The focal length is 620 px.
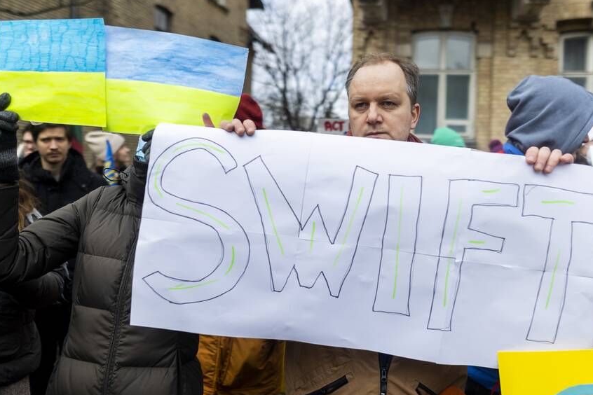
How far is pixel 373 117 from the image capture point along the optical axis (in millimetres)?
1828

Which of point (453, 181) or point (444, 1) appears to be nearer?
point (453, 181)

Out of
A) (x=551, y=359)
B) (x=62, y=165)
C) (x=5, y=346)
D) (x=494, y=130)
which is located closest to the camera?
(x=551, y=359)

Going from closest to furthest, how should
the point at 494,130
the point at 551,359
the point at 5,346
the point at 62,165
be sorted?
the point at 551,359, the point at 5,346, the point at 62,165, the point at 494,130

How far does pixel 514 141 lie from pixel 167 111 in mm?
1073

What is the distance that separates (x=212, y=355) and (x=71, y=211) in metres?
1.01

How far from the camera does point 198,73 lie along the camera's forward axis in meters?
1.77

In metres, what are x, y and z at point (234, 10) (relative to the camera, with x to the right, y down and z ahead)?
(-2.28, -6.87, 22.78)

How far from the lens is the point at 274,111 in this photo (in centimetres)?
2152

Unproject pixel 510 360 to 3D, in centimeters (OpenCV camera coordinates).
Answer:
(55, 42, 158)

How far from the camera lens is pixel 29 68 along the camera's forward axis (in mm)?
1681

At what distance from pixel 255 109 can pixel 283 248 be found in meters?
0.94

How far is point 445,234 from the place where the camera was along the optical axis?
168cm

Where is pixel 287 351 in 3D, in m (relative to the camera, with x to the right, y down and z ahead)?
(-0.03, 0.45, 1.82)

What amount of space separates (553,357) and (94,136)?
241 inches

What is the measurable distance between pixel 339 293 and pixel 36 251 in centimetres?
87

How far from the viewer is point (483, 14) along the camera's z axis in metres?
11.2

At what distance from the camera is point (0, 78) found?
1657mm

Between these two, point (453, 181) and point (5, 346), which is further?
point (5, 346)

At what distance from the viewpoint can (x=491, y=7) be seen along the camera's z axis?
11.2m

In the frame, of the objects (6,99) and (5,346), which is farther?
(5,346)

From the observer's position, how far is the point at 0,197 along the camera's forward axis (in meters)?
1.58

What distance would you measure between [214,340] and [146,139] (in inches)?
45.1
